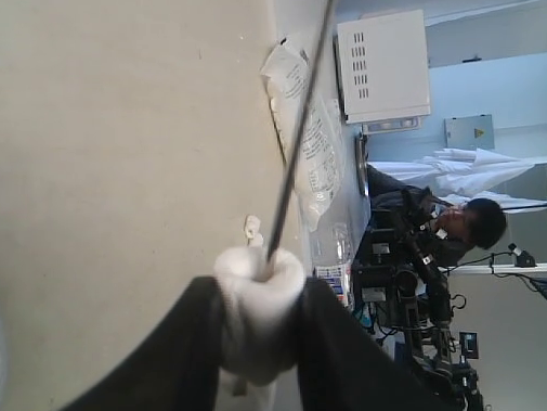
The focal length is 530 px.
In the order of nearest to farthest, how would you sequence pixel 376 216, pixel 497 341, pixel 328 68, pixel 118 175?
pixel 118 175 < pixel 328 68 < pixel 376 216 < pixel 497 341

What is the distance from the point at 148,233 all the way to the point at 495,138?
196.65 inches

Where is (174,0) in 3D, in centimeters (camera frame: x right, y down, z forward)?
(-9.1, -18.9, 48.1)

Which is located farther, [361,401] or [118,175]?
[118,175]

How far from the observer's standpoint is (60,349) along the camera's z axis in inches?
11.35

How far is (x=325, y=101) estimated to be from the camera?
0.870 meters

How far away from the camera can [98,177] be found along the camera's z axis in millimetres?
335

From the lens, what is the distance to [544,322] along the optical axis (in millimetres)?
3904

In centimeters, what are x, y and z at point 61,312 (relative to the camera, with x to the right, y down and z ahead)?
(-11.5, 5.8, 29.1)

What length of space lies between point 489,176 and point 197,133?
11.144ft

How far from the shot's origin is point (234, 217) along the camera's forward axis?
1.902ft

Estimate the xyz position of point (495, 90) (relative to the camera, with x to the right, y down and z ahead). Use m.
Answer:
(1.948, -1.013, 4.738)

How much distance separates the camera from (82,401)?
0.234 feet

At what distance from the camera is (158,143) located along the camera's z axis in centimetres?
42.1

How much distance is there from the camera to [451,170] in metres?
3.569

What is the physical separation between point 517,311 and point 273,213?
12.165ft

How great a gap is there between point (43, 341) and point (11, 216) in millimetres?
67

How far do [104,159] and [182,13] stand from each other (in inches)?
8.53

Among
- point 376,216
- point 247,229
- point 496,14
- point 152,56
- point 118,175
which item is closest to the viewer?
point 118,175

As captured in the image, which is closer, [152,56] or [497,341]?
[152,56]

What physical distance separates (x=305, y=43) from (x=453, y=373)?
1094mm

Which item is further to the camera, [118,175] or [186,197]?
[186,197]

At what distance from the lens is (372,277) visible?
1.595 m
